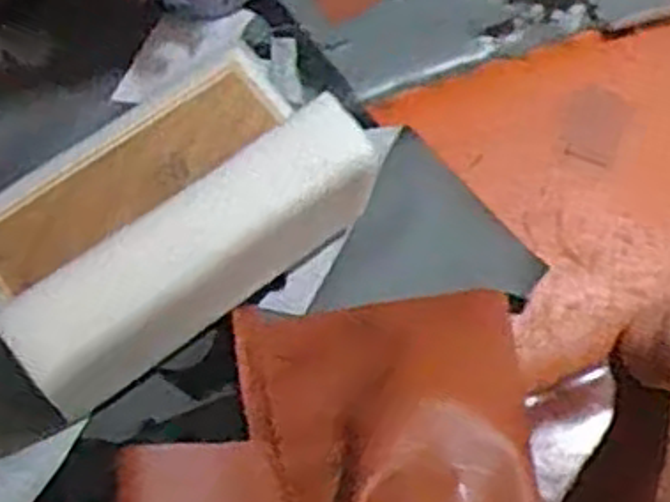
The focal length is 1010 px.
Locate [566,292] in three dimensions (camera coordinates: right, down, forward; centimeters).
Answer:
(19.0, 3.4, 83.8)

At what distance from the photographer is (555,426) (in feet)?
2.608

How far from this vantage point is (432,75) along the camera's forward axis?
91.7 cm

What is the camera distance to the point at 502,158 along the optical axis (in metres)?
0.879

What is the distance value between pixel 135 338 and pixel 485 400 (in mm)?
269

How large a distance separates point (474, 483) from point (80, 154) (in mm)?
381

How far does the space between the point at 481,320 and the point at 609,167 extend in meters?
0.191

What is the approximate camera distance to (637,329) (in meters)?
0.809

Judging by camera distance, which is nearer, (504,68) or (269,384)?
(269,384)

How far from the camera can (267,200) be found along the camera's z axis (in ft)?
2.374

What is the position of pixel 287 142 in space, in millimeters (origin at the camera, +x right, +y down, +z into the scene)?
(-34, -77, 720)

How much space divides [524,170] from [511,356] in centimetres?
16.9

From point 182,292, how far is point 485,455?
23.9 cm

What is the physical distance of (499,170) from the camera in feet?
2.869

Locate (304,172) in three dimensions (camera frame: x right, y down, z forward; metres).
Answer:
(-0.022, -0.057, 0.734)

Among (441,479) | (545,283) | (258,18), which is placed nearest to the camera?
(441,479)

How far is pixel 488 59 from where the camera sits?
0.928 m

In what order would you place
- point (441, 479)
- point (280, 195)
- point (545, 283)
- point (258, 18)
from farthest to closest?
point (258, 18) → point (545, 283) → point (280, 195) → point (441, 479)

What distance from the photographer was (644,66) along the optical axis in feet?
3.001

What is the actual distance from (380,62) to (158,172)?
0.244 metres

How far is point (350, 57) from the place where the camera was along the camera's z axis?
0.919m

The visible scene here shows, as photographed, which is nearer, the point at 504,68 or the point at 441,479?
the point at 441,479
